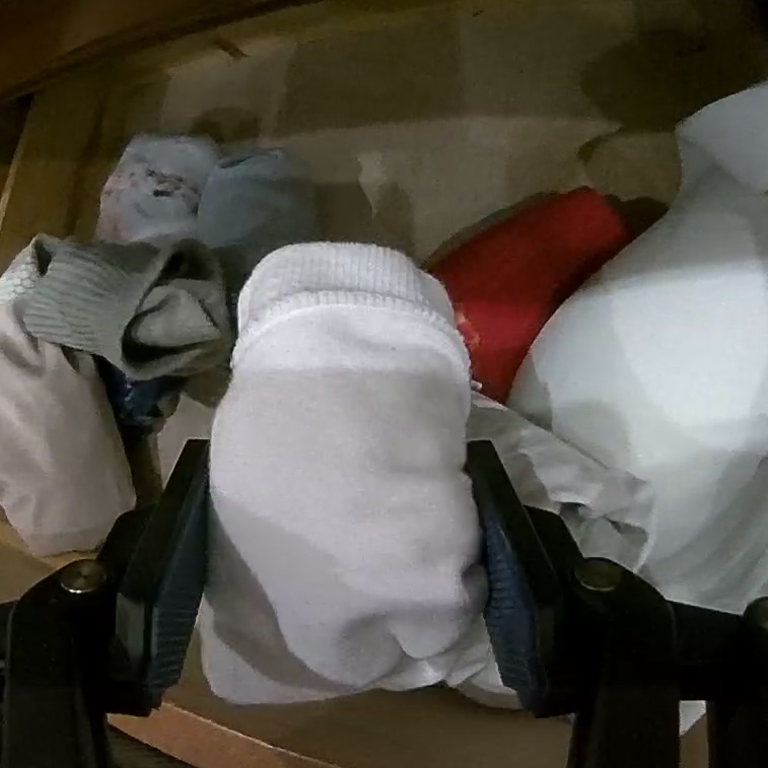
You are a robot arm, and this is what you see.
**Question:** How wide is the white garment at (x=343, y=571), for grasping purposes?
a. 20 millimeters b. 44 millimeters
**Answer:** b

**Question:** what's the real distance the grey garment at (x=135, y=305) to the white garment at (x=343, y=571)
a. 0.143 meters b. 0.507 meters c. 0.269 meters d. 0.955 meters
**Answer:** a

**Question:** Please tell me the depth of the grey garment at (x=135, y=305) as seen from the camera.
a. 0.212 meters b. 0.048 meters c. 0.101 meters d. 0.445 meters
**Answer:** a

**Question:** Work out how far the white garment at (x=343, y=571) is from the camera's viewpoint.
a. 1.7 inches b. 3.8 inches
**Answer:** b

